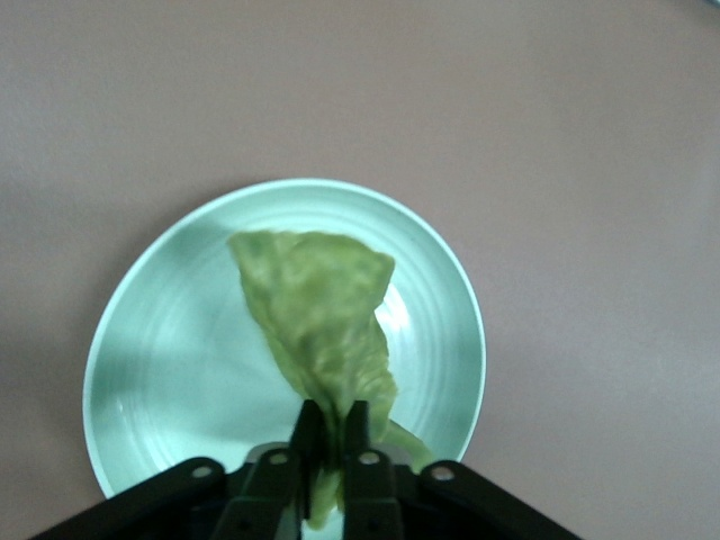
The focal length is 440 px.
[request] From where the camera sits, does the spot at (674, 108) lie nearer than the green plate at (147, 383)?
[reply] no
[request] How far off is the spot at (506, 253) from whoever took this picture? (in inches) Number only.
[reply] 11.4
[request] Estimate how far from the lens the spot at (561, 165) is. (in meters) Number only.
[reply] 0.305
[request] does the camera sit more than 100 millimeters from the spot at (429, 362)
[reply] yes
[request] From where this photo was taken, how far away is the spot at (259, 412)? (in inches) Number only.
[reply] 8.8
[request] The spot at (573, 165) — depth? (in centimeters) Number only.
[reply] 31.1
